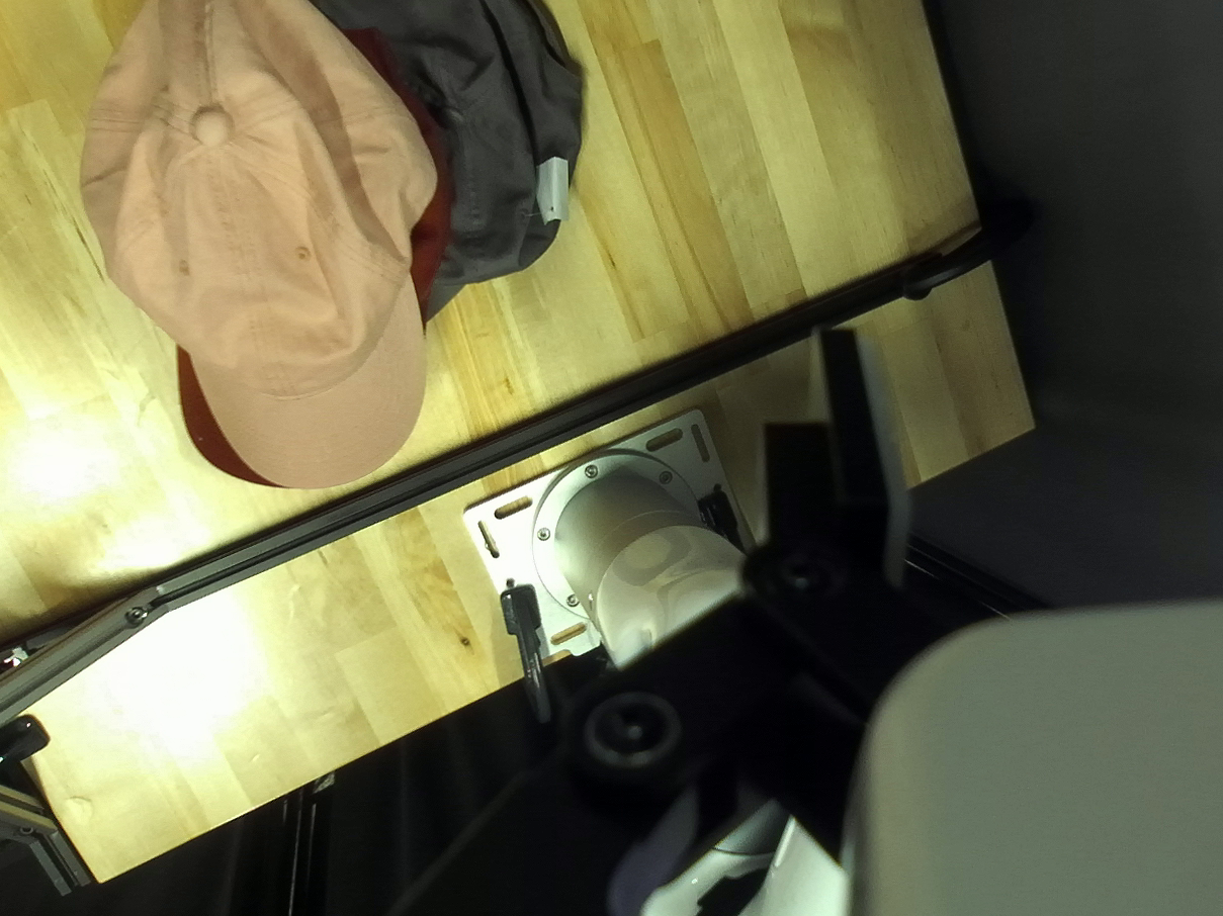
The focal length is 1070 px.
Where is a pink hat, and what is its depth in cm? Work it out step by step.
Pixel: (255, 151)
Edges: (147, 312), (414, 122)
Size in pixels = √((414 − 147)² + (312 − 122)²) = 328 px
True size ≈ 16.6 cm
Depth = focal length × true size ÷ size in pixels = 1070 × 16.6 ÷ 328 = 54.2 cm
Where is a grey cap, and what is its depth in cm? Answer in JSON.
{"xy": [463, 25], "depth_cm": 61.5}
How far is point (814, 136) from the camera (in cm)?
75.8
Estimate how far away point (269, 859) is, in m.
0.975
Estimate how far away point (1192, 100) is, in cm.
59.9
